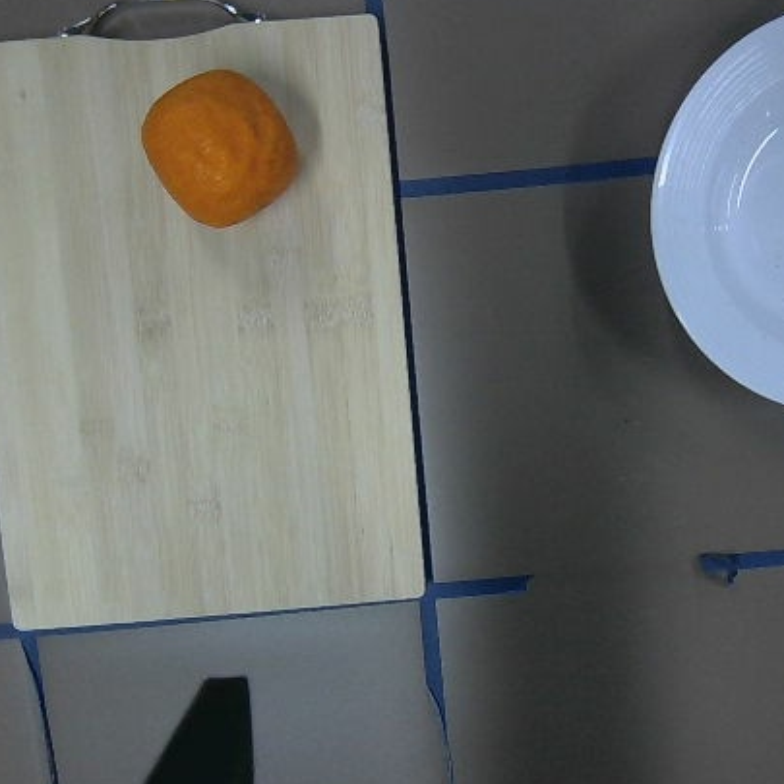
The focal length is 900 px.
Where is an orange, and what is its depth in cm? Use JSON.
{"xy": [215, 136], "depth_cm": 42.6}
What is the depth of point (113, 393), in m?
0.510
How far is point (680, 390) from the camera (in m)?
0.529
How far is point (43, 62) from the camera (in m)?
0.492
